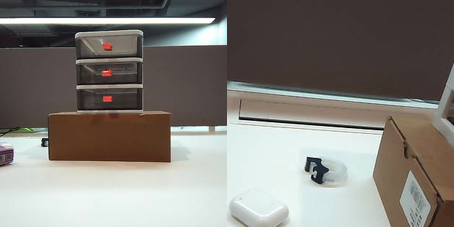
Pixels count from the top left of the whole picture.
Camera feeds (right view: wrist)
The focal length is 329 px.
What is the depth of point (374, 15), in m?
0.622
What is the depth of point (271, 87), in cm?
69.3
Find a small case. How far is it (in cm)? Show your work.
Pixel: (259, 211)
Endpoints: (237, 195), (279, 225)
Size in the image = sqrt((279 - 237)**2 + (225 - 195)**2) = 52 px
Real size ~ 5.4 cm
Depth = focal length * real size / size in the image = 329 * 5.4 / 52 = 34.2 cm
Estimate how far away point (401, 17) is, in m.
0.628
